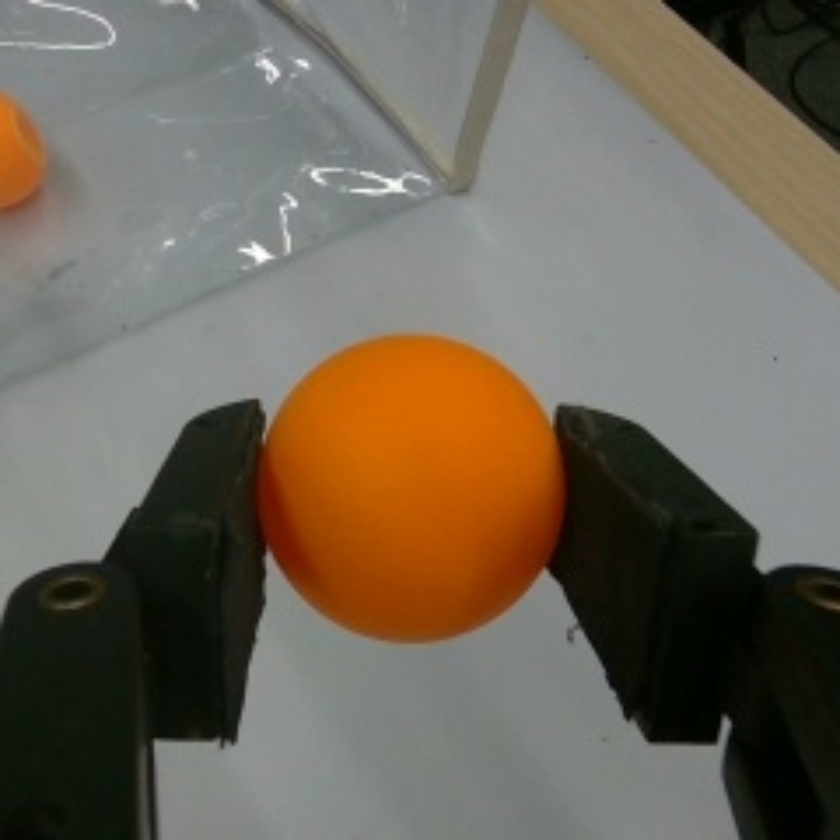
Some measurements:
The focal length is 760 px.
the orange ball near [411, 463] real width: 0.036 m
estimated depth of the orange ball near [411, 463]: 0.085 m
